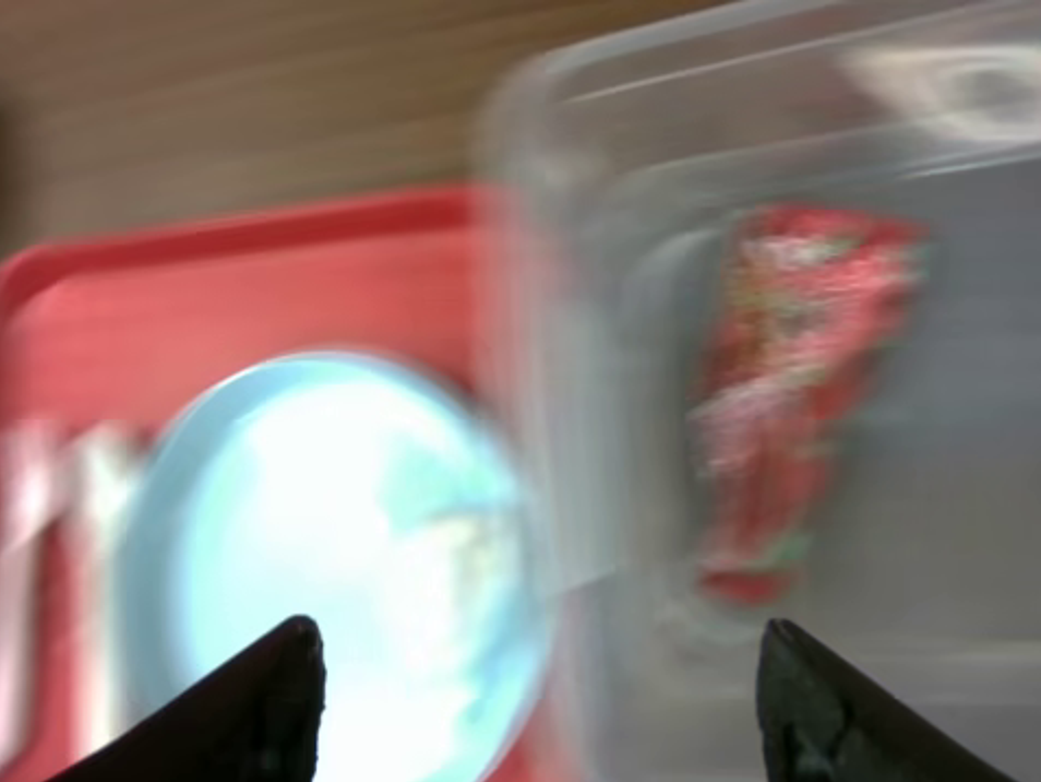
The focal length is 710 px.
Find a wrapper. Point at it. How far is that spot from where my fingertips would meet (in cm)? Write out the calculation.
Where the fingertips would meet: pixel (537, 651), depth ≈ 9.5 cm
Wrapper: pixel (797, 394), depth ≈ 22.8 cm
Forward = object depth - fingertip depth = 22.8 - 9.5 = 13.3 cm
Right of the fingertips ≈ 8.4 cm
Down from the fingertips ≈ -3.4 cm
Total distance = √(forward² + right² + down²) = √(13.3² + 8.4² + (-3.4)²) = 16.1 cm
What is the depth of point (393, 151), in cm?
30.3
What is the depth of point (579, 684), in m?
0.249
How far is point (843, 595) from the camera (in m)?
0.237
